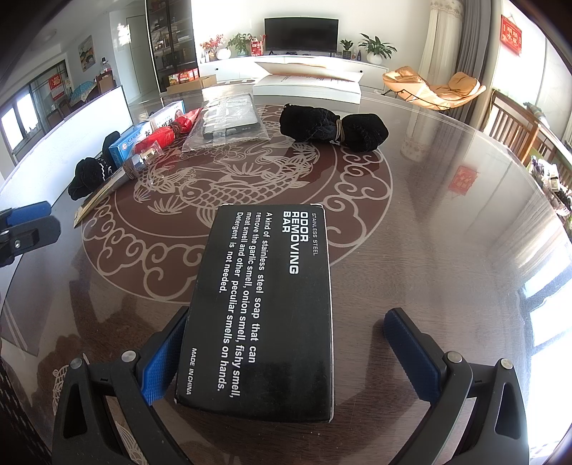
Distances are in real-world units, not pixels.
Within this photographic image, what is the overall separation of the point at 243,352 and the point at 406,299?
4.00 inches

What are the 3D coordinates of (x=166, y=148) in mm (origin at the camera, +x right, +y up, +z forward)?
(-163, 128, 236)

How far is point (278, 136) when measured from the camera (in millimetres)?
238

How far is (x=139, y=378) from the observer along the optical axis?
0.052 m

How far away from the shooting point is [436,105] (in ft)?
4.203

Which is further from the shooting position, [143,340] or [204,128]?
[204,128]

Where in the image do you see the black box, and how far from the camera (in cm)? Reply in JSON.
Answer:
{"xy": [261, 308], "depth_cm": 8.3}

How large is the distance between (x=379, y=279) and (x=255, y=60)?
300.9 centimetres

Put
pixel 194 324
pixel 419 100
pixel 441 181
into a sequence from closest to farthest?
pixel 194 324, pixel 441 181, pixel 419 100

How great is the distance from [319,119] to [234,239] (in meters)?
0.157

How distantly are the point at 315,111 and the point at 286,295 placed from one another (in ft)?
0.606

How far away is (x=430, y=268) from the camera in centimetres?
13.3

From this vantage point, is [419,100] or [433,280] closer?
[433,280]

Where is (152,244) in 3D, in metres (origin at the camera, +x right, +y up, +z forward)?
(-0.105, 0.001, 0.145)

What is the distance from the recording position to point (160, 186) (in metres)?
0.186

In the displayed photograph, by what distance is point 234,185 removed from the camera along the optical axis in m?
0.182

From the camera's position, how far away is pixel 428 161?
219 millimetres

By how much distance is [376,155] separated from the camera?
0.711ft
